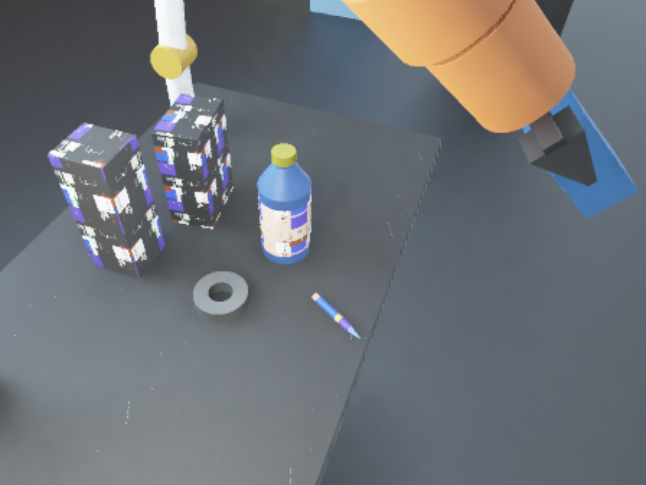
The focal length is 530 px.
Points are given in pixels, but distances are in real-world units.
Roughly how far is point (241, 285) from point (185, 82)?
0.381 meters

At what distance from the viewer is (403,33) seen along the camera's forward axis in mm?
234

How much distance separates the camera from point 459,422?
1288 millimetres

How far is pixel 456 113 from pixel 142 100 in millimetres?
1330

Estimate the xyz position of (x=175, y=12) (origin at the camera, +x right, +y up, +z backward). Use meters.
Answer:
(-0.218, 0.338, -0.776)

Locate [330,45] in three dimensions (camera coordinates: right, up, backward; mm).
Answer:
(36, 972, -2625)

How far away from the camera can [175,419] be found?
57.6 centimetres

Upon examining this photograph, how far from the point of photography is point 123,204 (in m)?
0.628

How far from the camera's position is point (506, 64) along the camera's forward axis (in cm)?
24.4

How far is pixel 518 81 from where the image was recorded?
25.2 centimetres

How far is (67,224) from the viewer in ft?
2.554

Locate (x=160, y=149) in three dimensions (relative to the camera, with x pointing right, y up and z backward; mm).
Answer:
(-214, 122, -691)

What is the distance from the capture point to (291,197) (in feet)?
2.149

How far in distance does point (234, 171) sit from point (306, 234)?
0.229 metres

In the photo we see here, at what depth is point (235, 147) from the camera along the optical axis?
92.2cm
